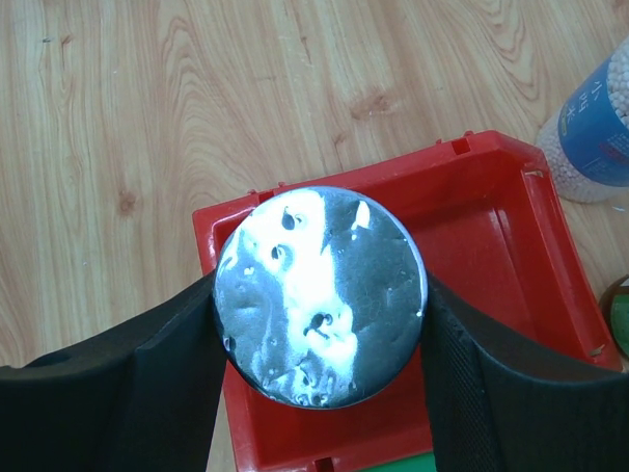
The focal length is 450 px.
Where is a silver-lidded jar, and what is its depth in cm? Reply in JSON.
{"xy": [321, 284], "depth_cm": 11.2}
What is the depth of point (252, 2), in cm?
30.8
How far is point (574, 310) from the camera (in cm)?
21.2
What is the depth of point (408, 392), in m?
0.25
